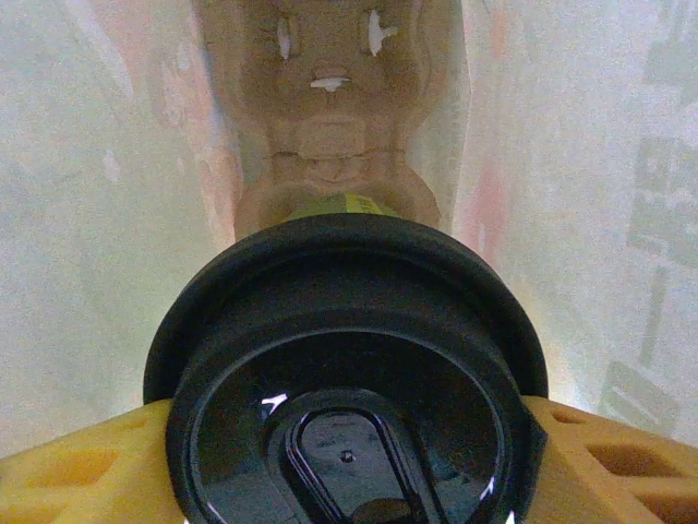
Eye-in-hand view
<question>Depth reading at the black lid at column 350, row 359?</question>
<answer>approx. 3.0 inches</answer>
<question>Report the point-to-point distance between the black lid at column 350, row 359 and pixel column 228, row 344.</question>
<answer>approx. 0.8 inches</answer>
<question>please estimate depth for pixel column 366, row 331</question>
<answer>approx. 2.8 inches</answer>
<question>Quick one: depth of pixel column 228, row 344?</question>
<answer>approx. 2.8 inches</answer>
<question>Does pixel column 196, row 405 fall at a range of less than 1 inch from the camera? True or false?</question>
<answer>false</answer>
<question>Need depth of pixel column 432, row 268 from the camera.</question>
<answer>approx. 3.4 inches</answer>
<question>Please estimate how far pixel column 346, row 290 lies from pixel column 432, row 268.</question>
<answer>approx. 0.8 inches</answer>
